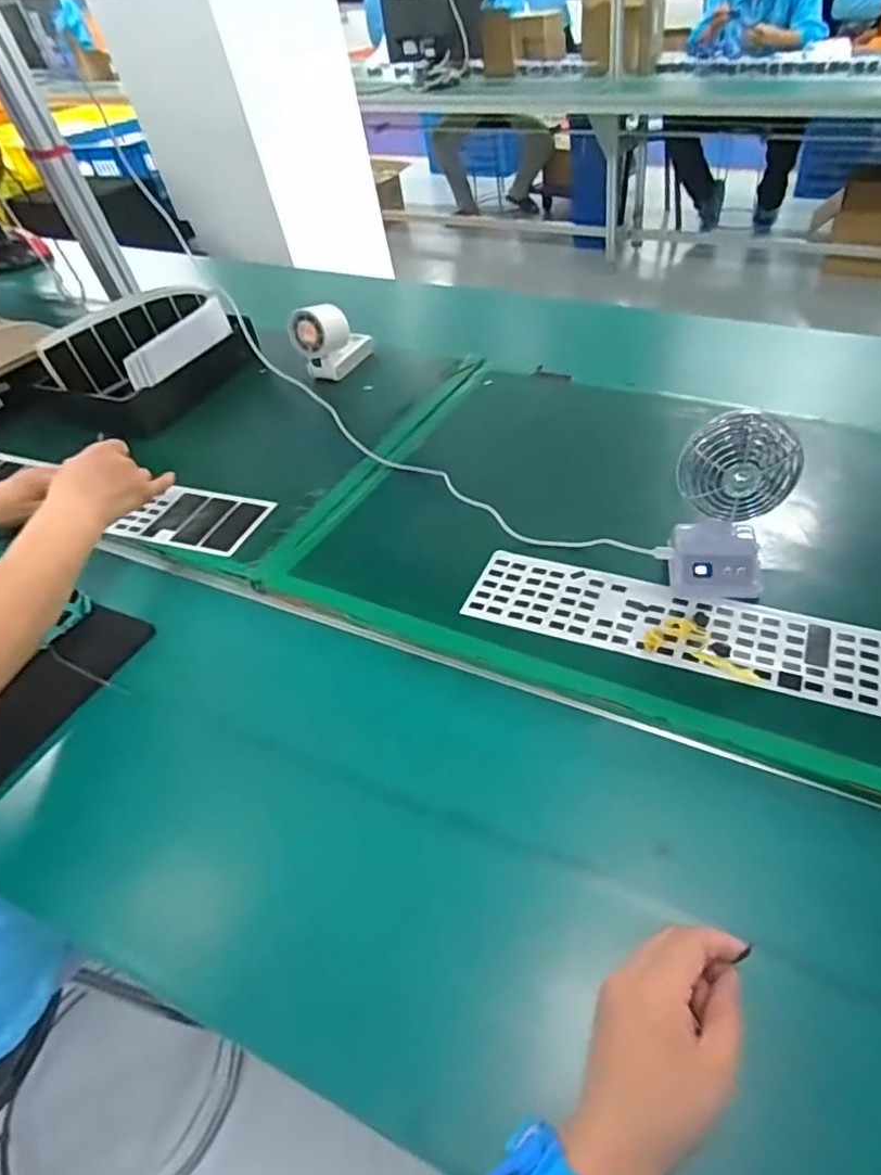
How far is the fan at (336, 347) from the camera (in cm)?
90.0
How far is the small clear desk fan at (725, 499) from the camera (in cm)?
53.8
